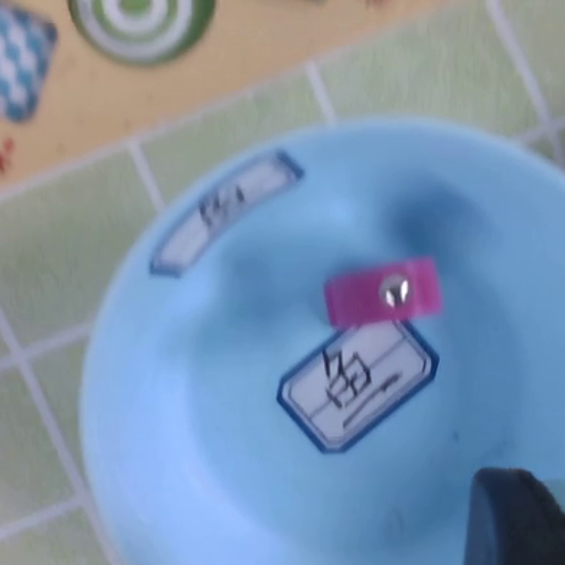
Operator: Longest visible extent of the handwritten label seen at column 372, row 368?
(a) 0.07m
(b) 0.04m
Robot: b
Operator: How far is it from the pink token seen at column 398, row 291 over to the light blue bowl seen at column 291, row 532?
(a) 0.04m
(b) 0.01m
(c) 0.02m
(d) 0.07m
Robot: d
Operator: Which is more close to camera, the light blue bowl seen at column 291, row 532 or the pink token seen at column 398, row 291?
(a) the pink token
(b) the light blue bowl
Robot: a
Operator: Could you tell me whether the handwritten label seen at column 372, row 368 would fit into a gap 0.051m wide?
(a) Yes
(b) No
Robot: a
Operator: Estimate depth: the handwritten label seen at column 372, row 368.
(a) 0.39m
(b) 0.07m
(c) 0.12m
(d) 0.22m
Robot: d
